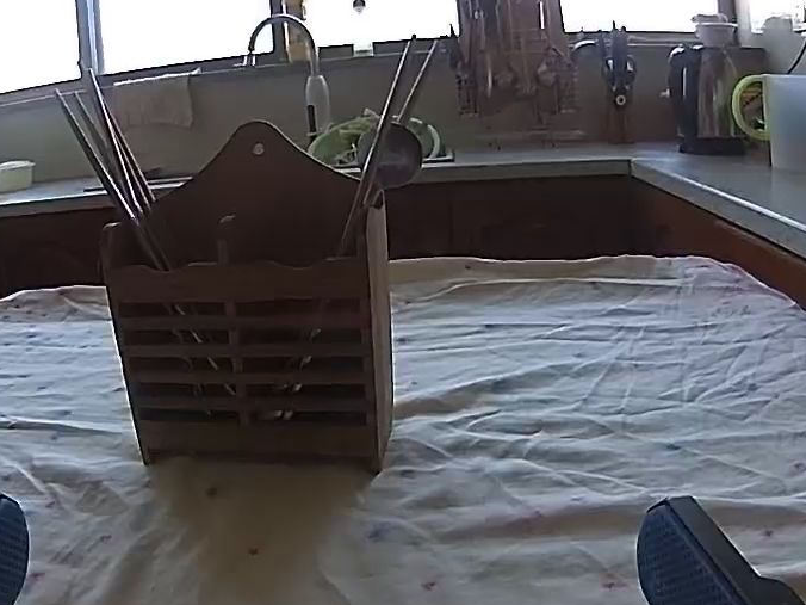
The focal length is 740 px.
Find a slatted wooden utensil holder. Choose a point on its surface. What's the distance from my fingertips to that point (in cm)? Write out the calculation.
Where the fingertips would meet: pixel (333, 486), depth ≈ 12.9 cm
Slatted wooden utensil holder: pixel (260, 332), depth ≈ 37.7 cm
Forward = object depth − fingertip depth = 37.7 − 12.9 = 24.8 cm
Right of the fingertips ≈ -3.6 cm
Down from the fingertips ≈ -1.2 cm
Total distance = √(forward² + right² + down²) = √(24.8² + (-3.6)² + (-1.2)²) = 25.1 cm
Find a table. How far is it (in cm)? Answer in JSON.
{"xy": [731, 421], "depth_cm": 37.2}
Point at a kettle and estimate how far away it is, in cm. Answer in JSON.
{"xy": [707, 99], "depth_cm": 130.1}
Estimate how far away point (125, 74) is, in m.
2.162
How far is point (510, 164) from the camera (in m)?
1.355
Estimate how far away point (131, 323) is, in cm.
39.0
